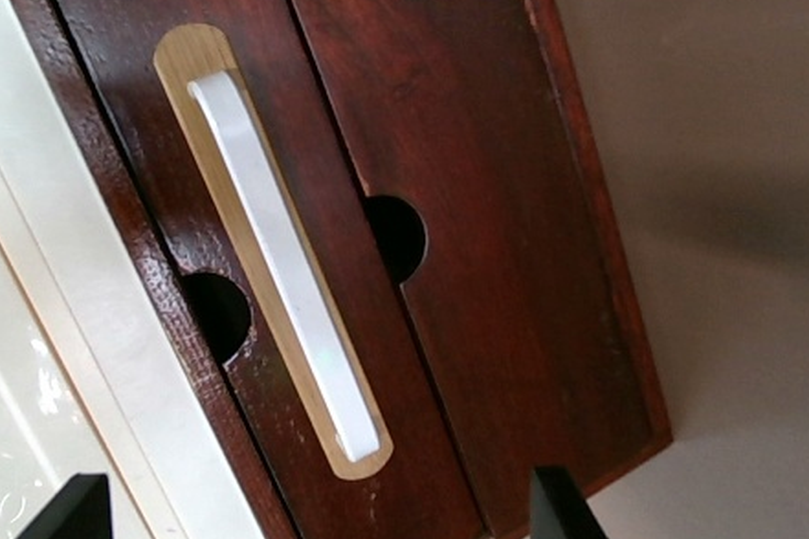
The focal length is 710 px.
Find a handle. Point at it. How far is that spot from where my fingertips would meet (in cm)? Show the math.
Where the fingertips would meet: pixel (316, 445), depth ≈ 16.3 cm
Handle: pixel (199, 70), depth ≈ 27.1 cm
Forward = object depth − fingertip depth = 27.1 − 16.3 = 10.8 cm
Right of the fingertips ≈ -5.3 cm
Down from the fingertips ≈ -10.9 cm
Total distance = √(forward² + right² + down²) = √(10.8² + (-5.3)² + (-10.9)²) = 16.2 cm
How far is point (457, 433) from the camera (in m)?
0.333
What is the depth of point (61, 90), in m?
0.260
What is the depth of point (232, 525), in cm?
31.0
